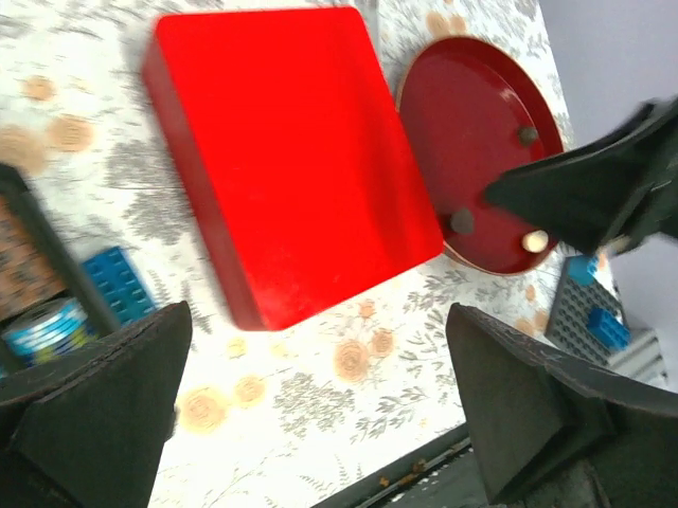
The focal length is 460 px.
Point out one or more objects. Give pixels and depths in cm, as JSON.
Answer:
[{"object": "round red tray", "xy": [468, 127], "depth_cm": 58.0}, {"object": "red box", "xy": [299, 148], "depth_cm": 36.7}]

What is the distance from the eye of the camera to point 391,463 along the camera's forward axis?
17.80 inches

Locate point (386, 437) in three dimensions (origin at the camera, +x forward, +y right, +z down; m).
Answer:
(0.449, 0.046, 0.182)

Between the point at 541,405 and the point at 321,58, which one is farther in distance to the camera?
the point at 321,58

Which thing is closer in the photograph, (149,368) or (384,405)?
(149,368)

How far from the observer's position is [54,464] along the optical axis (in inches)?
2.83

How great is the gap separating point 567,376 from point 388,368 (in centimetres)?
39.0

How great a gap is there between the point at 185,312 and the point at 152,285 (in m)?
0.235

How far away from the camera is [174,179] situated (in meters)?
0.378

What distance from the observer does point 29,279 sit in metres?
0.257

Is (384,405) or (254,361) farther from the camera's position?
(384,405)

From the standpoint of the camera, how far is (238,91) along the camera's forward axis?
34.6 cm

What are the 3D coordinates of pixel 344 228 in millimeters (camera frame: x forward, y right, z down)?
(380, 4, -21)

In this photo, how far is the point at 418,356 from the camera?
1.596 ft

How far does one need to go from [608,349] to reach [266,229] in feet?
1.821

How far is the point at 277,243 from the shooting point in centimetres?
34.5

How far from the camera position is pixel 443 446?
490mm

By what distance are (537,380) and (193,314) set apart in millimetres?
323
